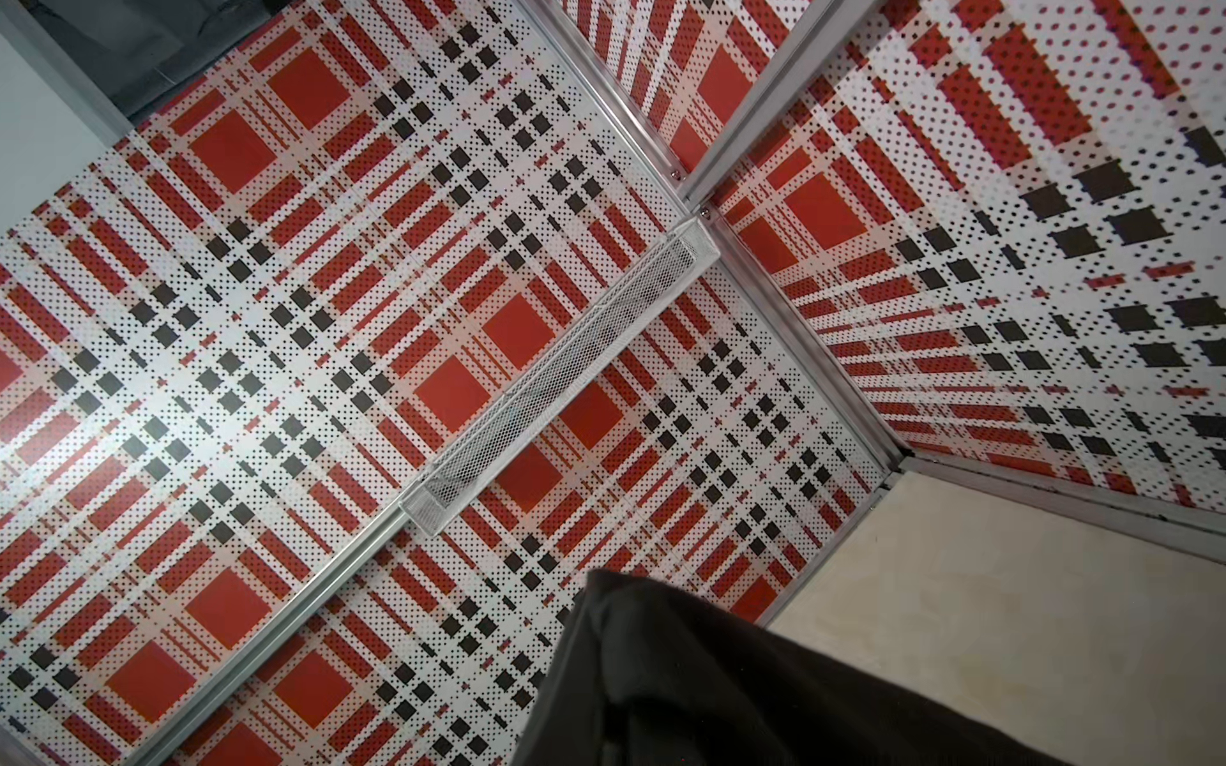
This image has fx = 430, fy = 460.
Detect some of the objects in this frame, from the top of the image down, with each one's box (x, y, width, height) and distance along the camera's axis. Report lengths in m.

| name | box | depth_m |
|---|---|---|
| red plaid panel | [719, 0, 507, 510] | 0.315 |
| red plaid panel | [0, 0, 675, 763] | 0.524 |
| red plaid panel | [175, 269, 707, 497] | 0.621 |

